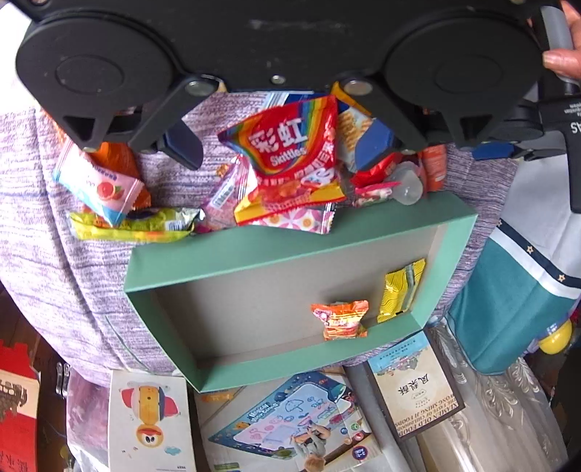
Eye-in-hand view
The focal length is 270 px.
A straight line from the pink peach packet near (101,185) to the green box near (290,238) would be 15.9 cm long.
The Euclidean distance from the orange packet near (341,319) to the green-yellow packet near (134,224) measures 26.0 cm.
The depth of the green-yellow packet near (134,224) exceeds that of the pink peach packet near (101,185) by 3.6 cm.
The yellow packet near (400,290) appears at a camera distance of 35.8 cm.
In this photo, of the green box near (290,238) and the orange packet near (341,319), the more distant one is the orange packet.
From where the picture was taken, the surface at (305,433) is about 38.8 cm away.
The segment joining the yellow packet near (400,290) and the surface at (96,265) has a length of 39.1 cm.
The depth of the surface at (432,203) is 27.3 cm.
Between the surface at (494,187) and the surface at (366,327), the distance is 31.4 cm.
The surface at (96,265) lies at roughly 23.7 cm from the camera.
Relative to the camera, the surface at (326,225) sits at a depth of 22.5 cm.
